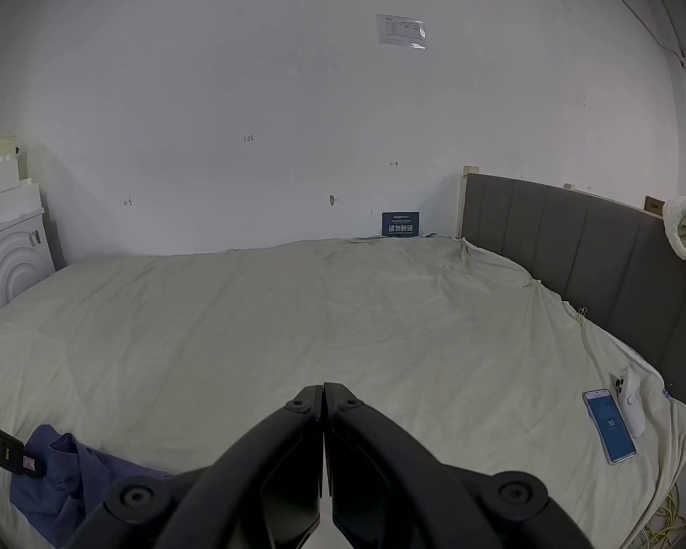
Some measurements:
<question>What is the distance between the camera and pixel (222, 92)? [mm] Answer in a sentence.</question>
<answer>The depth of pixel (222, 92) is 860 millimeters.</answer>
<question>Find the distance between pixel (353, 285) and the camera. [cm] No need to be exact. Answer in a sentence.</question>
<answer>Pixel (353, 285) has a depth from the camera of 72 centimeters.</answer>
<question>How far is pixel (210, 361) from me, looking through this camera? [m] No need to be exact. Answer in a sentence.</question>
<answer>Relative to the camera, pixel (210, 361) sits at a depth of 0.44 meters.</answer>
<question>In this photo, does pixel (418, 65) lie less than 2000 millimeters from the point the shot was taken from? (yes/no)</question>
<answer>Yes</answer>
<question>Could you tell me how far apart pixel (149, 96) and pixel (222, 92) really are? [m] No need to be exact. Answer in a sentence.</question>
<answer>A straight line from pixel (149, 96) to pixel (222, 92) would be 0.37 meters long.</answer>
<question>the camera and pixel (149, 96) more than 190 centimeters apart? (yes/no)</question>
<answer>No</answer>
